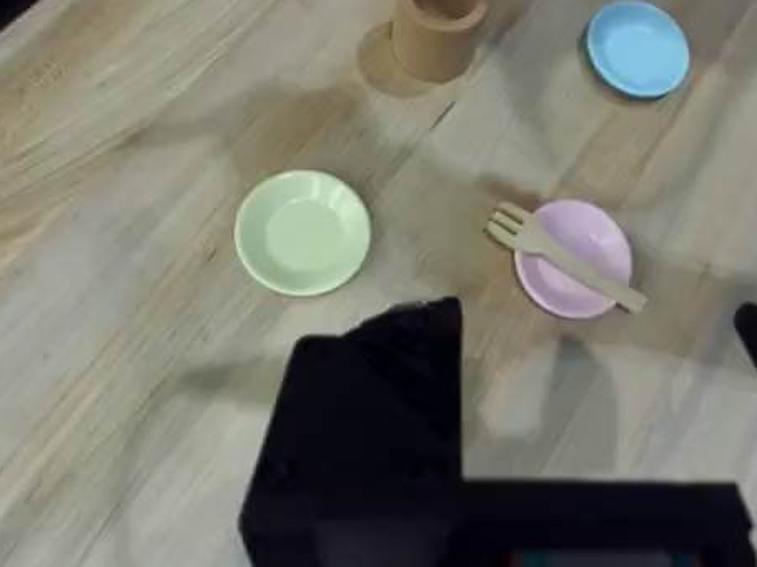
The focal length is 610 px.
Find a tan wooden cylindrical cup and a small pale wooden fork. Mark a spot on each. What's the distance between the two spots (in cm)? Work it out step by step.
Tan wooden cylindrical cup: pixel (438, 27), depth ≈ 36.1 cm
Small pale wooden fork: pixel (561, 258), depth ≈ 38.5 cm
Offset in the image plane ≈ 15.8 cm
Depth offset = 38.5 - 36.1 = 2.4 cm
Distance = √(offset in the image plane² + depth offset²) = √(15.8² + 2.4²) = 16.0 cm
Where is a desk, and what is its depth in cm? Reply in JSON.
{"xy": [105, 386], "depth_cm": 33.6}
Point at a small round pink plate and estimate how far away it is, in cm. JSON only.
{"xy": [586, 231], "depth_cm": 40.3}
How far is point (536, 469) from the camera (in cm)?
36.8
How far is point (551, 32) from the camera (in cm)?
44.5
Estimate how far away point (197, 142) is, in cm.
37.8
